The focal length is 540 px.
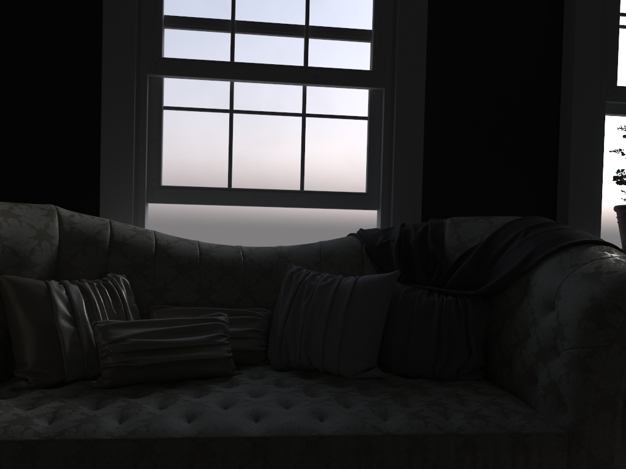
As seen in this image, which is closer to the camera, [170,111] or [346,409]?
[346,409]

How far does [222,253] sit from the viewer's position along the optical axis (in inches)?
104

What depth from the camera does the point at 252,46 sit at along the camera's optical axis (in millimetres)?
3133

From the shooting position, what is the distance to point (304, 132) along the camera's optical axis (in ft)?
10.6

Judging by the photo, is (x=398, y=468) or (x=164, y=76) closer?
(x=398, y=468)

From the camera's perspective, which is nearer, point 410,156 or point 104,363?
point 104,363

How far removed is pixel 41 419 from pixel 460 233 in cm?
184

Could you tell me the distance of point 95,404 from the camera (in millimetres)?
1823

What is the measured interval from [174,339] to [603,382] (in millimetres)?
1491

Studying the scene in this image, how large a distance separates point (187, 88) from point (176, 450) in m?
2.19

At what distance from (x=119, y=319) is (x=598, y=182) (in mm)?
2911

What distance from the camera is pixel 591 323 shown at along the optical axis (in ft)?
5.75

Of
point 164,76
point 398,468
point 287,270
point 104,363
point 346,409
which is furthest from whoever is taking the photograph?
point 164,76

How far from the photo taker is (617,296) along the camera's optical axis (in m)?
1.73

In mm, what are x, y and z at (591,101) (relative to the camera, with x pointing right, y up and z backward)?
(1711, 884, -3331)

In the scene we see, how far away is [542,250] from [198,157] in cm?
195

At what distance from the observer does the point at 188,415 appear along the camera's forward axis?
5.72ft

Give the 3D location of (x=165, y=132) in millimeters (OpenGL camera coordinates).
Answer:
(-855, 653, -3141)

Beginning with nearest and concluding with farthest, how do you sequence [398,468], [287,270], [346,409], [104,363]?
1. [398,468]
2. [346,409]
3. [104,363]
4. [287,270]

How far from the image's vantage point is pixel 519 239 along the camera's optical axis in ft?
7.46

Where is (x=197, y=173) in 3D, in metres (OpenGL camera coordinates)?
(-0.68, 0.42, -3.17)

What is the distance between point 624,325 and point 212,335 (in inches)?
57.2

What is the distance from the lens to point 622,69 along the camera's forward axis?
11.2 feet
